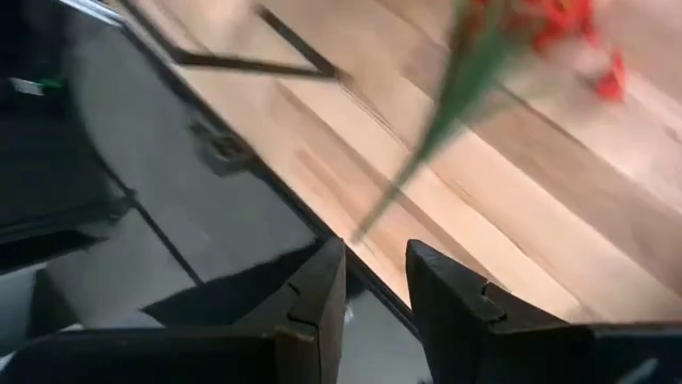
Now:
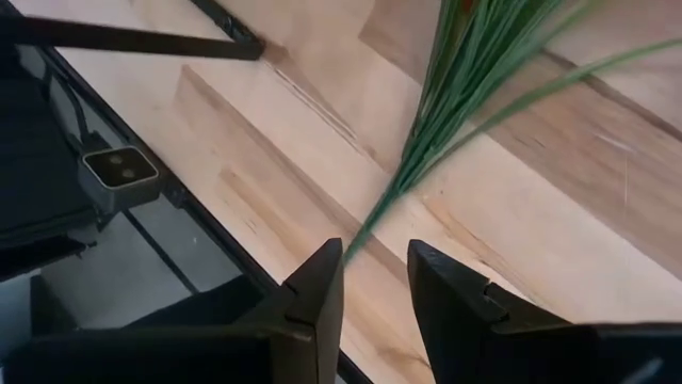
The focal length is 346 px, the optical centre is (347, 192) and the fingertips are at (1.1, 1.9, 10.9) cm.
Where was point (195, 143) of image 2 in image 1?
[278, 132]
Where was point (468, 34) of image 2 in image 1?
[456, 73]
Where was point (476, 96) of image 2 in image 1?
[465, 109]
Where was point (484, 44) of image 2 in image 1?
[468, 81]
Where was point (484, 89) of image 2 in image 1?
[469, 105]
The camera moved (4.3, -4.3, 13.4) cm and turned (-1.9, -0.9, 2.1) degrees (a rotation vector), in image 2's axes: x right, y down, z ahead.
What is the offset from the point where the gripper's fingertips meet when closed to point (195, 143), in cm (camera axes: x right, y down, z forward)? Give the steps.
In image 1: (278, 132)
Lens distortion: small
With the camera's turn undone = (278, 132) rotated by (1.9, 0.9, -2.1) degrees = (281, 123)
Shift in x = 281 - 195 = 86 px
Pixels from centre = 281 - 347 = -66 px
Depth = (focal length · move right - pixels from centre · move ahead) / shift = (346 · 4.3 - (-66) · 13.4) / 86 = (1487.8 - (-884.4)) / 86 = 2372.2 / 86 = 27.6 cm
Right of the camera = (x - centre x) · depth / focal length = (195 - 347) · 27.6 / 346 = -12.1 cm
Down from the camera = (y - centre y) · depth / focal length = (143 - 192) · 27.6 / 346 = -3.9 cm
Offset = (right, down, depth) - fingertips = (-12.1, -3.9, 27.6) - (1.1, 1.9, 10.9) = (-13.2, -5.8, 16.7) cm
Is that point where the fingertips would close? no
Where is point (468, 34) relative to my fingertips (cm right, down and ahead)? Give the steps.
In image 1: (456, 73)
Lens distortion: small, but the point shifts too little to triangulate reliably
Depth ≈ 14.1 cm
Right of the camera = (x - centre x) · depth / focal length = (468 - 347) · 14.1 / 346 = 4.9 cm
Down from the camera = (y - centre y) · depth / focal length = (34 - 192) · 14.1 / 346 = -6.4 cm
Offset = (right, down, depth) - fingertips = (4.9, -6.4, 14.1) - (1.1, 1.9, 10.9) = (3.8, -8.3, 3.2) cm
Is that point where the fingertips would close? no
